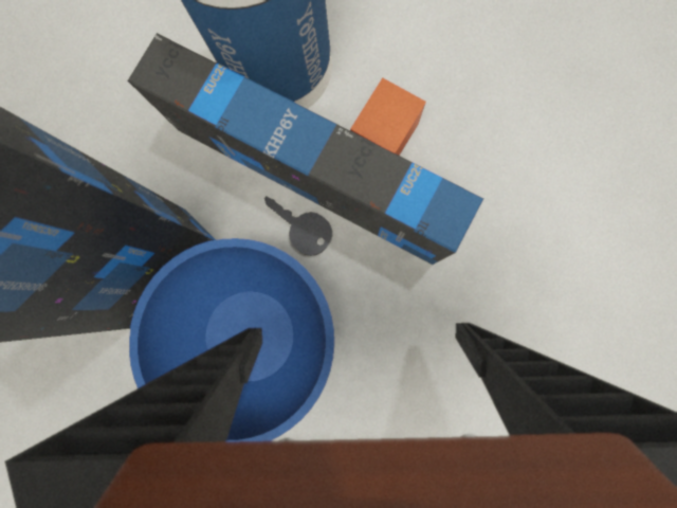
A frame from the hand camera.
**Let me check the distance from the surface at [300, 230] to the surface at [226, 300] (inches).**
Roughly 2.2 in

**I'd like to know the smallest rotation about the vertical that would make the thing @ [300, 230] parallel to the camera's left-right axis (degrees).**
Roughly 30°

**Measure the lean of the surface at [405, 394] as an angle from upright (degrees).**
Roughly 90°

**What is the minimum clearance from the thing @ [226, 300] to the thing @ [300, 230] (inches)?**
Roughly 0.8 in

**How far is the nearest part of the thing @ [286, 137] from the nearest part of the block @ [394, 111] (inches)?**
Roughly 0.4 in

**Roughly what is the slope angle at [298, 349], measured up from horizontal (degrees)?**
Roughly 49°

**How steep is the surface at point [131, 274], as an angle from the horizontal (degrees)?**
Roughly 90°

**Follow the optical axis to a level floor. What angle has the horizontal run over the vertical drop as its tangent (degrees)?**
Roughly 7°

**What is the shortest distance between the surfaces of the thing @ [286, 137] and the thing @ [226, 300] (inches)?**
Roughly 1.3 in

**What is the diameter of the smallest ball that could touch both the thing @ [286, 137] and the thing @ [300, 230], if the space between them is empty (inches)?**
Roughly 0.2 in

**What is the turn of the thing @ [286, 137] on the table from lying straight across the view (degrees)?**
Roughly 29°

